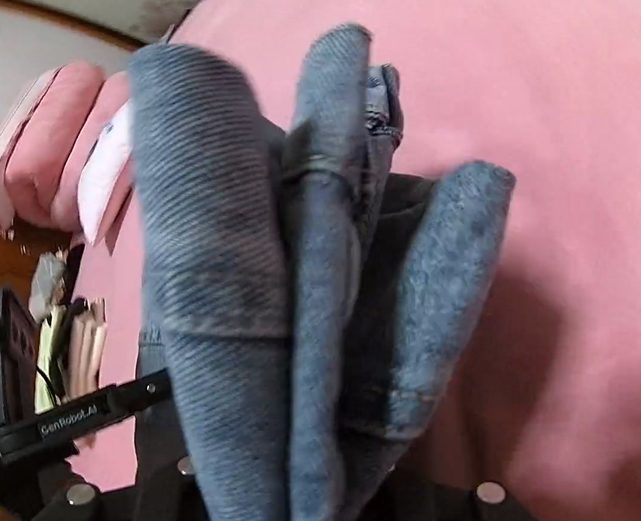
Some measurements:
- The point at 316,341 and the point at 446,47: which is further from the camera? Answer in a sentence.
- It would be the point at 446,47.
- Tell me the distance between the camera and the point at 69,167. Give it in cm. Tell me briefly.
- About 102.6 centimeters from the camera.
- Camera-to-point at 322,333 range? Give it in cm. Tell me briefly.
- Roughly 6.0 centimeters from the viewpoint.
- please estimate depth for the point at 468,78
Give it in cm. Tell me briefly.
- Maybe 15.8 centimeters.
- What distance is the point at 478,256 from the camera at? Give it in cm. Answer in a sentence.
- I'd say 6.5 centimeters.
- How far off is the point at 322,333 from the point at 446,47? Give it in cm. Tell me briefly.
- approx 18.9 centimeters
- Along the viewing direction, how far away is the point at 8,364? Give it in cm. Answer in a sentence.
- I'd say 14.0 centimeters.
